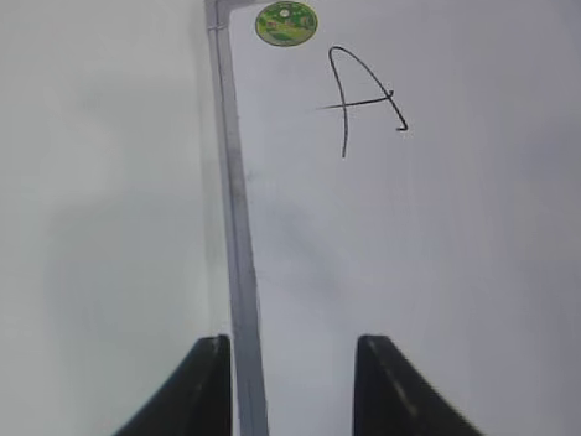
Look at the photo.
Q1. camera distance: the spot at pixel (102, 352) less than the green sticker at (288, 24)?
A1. yes

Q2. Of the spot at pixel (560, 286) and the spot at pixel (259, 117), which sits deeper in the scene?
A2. spot at pixel (259, 117)

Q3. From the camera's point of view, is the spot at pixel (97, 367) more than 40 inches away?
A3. no

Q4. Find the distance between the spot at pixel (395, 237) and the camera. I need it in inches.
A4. 17.6

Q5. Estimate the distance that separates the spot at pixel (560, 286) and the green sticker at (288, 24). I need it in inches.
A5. 12.6

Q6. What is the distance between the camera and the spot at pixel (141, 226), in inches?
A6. 18.0

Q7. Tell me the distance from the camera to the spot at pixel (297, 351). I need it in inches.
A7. 16.1

